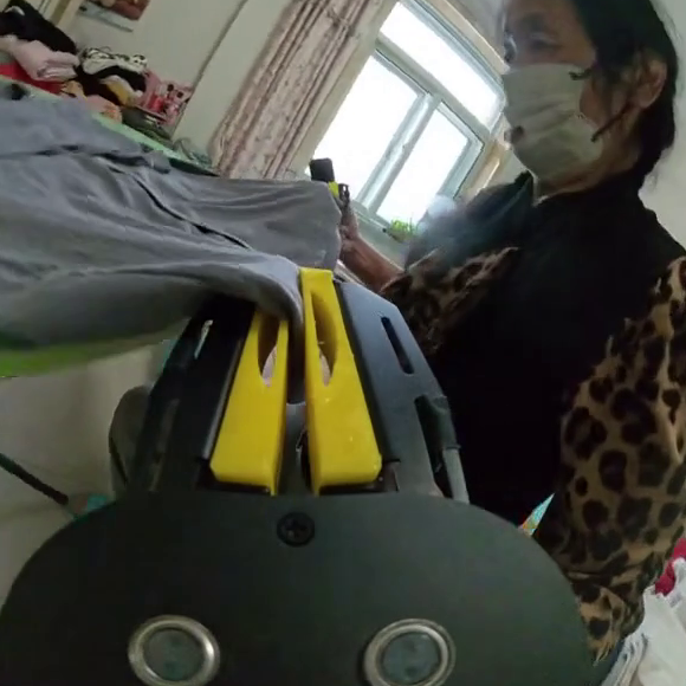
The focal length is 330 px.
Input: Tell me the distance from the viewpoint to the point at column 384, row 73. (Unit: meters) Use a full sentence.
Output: The distance between the lens and the point at column 384, row 73 is 2.173 meters.
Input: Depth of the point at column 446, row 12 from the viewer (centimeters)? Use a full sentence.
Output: In this image, the depth of the point at column 446, row 12 is roughly 179.9 centimeters.
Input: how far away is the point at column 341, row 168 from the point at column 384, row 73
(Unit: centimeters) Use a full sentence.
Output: The estimated distance from the point at column 341, row 168 to the point at column 384, row 73 is 92.3 centimeters.
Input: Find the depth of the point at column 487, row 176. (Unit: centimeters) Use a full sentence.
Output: The camera sees the point at column 487, row 176 at a depth of 284.3 centimeters.
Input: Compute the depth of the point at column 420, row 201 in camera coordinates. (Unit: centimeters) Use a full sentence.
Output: The camera is separated from the point at column 420, row 201 by 297.2 centimeters.
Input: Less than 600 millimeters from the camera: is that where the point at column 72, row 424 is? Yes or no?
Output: no
